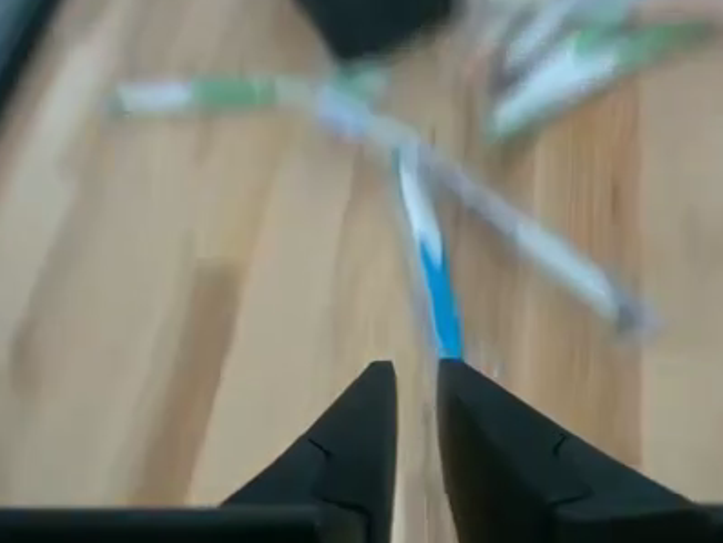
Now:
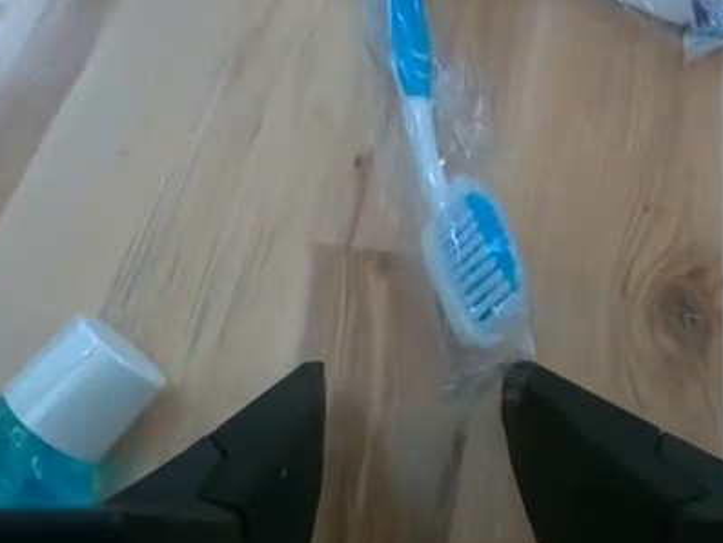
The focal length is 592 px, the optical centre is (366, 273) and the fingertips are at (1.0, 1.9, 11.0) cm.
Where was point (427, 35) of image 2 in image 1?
[458, 328]
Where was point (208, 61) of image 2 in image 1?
[316, 332]
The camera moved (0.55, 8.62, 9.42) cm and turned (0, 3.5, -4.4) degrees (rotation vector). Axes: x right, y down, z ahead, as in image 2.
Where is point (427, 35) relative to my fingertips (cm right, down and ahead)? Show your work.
Same point in image 1: (458, 328)
Lens distortion: small
Corrected for the turn = (458, 328) rotated by (0, -3.5, 4.4) degrees = (417, 333)
Shift in y = 333 − 35 = 298 px
Pixels from centre = 333 − 273 = 60 px
Depth = (focal length × move down − pixels from centre × move ahead) ÷ shift = (592 × 8.62 − 60 × 9.42) ÷ 298 = (5103.04 − 565.2) ÷ 298 = 4537.84 ÷ 298 = 15.2 cm
Right of the camera = (x − centre x) × depth ÷ focal length = (427 − 366) × 15.2 ÷ 592 = 1.6 cm
Down from the camera = (y − centre y) × depth ÷ focal length = (35 − 273) × 15.2 ÷ 592 = -6.1 cm
From the fingertips = (right, down, depth) − fingertips = (1.6, -6.1, 15.2) − (1.0, 1.9, 11.0) = (0.6, -8.0, 4.2) cm
Between the fingers? no
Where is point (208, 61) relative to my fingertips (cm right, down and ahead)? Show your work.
Same point in image 1: (316, 332)
Lens distortion: small
Corrected for the turn = (316, 332) rotated by (0, -3.5, 4.4) degrees = (275, 327)
Shift in y = 327 − 61 = 266 px
Pixels from centre = 327 − 273 = 54 px
Depth = (focal length × move down − pixels from centre × move ahead) ÷ shift = (592 × 8.62 − 54 × 9.42) ÷ 266 = (5103.04 − 508.68) ÷ 266 = 4594.36 ÷ 266 = 17.3 cm
Right of the camera = (x − centre x) × depth ÷ focal length = (208 − 366) × 17.3 ÷ 592 = -4.6 cm
Down from the camera = (y − centre y) × depth ÷ focal length = (61 − 273) × 17.3 ÷ 592 = -6.2 cm
From the fingertips = (right, down, depth) − fingertips = (-4.6, -6.2, 17.3) − (1.0, 1.9, 11.0) = (-5.6, -8.1, 6.3) cm
Between the fingers? no
